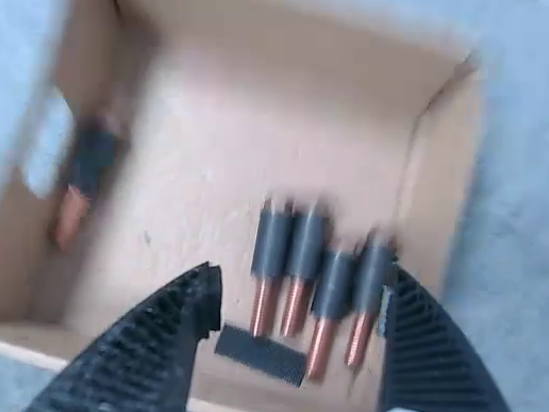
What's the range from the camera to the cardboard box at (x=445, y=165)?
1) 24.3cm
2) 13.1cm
1

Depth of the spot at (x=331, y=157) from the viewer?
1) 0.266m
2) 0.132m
1

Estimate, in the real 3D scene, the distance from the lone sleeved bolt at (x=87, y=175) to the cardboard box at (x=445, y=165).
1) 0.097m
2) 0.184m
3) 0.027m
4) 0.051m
2

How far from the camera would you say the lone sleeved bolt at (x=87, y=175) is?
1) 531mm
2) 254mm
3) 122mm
2

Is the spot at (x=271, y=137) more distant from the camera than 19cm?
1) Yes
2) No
1

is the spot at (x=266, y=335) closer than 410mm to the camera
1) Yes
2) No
1

